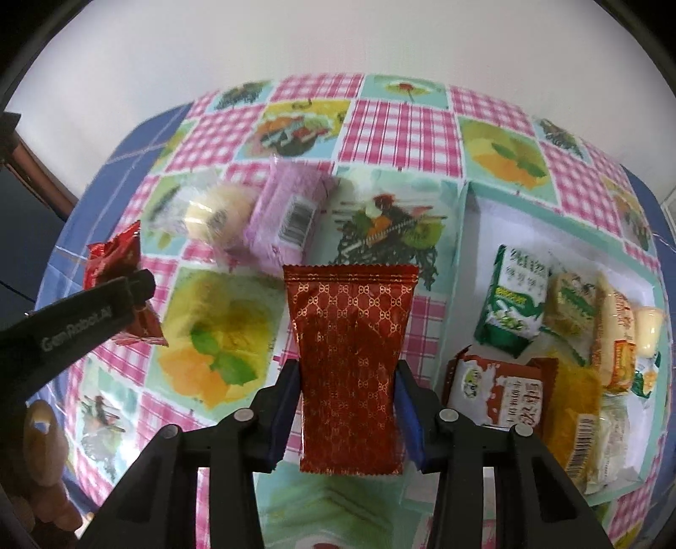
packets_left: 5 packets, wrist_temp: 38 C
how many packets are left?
There are 5 packets left.

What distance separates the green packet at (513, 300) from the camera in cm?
14.0cm

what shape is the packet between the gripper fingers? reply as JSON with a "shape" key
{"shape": "rectangular"}

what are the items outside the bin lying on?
They're on a table covered with a pink checked cloth with food pictures printed on it.

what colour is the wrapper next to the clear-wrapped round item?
It's a pale purple-pink.

